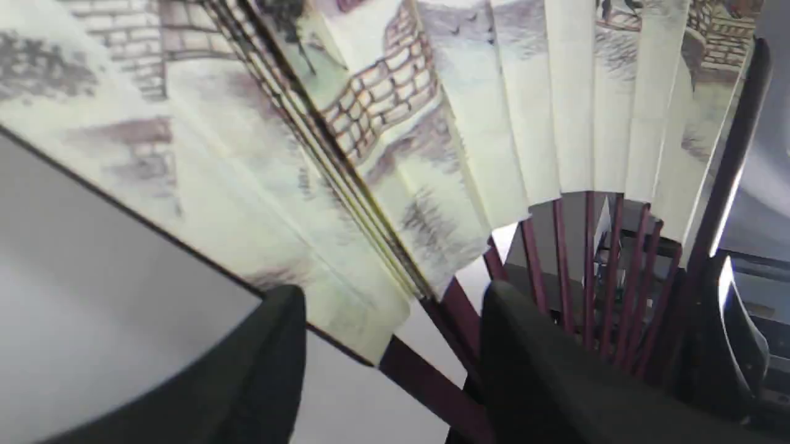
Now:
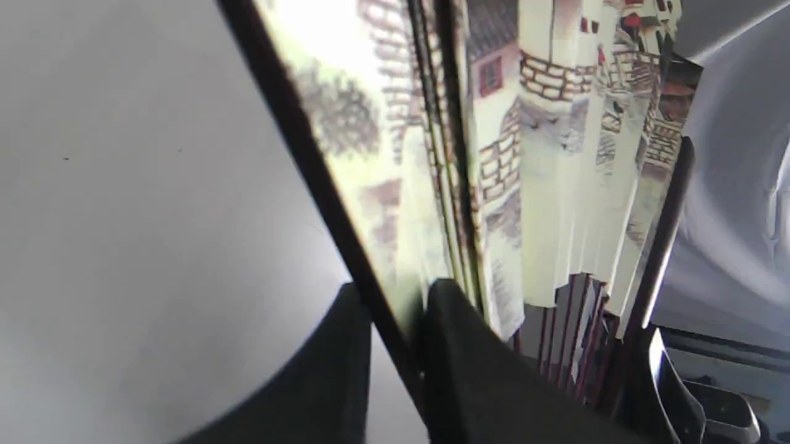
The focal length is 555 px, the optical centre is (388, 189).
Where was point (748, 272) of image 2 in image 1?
[764, 185]
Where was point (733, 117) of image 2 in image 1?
[764, 22]
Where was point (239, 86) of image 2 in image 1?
out of view
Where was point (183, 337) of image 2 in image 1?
[180, 274]
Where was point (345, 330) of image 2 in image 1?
on the gripper
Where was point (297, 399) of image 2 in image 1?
on the gripper
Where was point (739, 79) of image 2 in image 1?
out of view
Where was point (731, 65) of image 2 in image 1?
out of view
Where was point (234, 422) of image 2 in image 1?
on the gripper
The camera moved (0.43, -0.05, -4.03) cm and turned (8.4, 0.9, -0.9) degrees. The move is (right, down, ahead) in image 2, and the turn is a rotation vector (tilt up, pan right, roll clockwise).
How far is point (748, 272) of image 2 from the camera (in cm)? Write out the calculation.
Same point in image 1: (764, 185)
Lens distortion: small
Corrected for the turn = (764, 185) rotated by (-8.4, -0.9, 0.9) degrees = (755, 272)
Parallax in x = 755 - 748 = 7 px, too small to triangulate
Depth ≈ 221.9 cm
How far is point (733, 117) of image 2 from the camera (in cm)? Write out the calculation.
Same point in image 1: (764, 22)
Lens distortion: small
Corrected for the turn = (764, 22) rotated by (-8.4, -0.9, 0.9) degrees = (742, 114)
Parallax in x = 742 - 733 = 9 px, too small to triangulate
Depth ≈ 161.7 cm
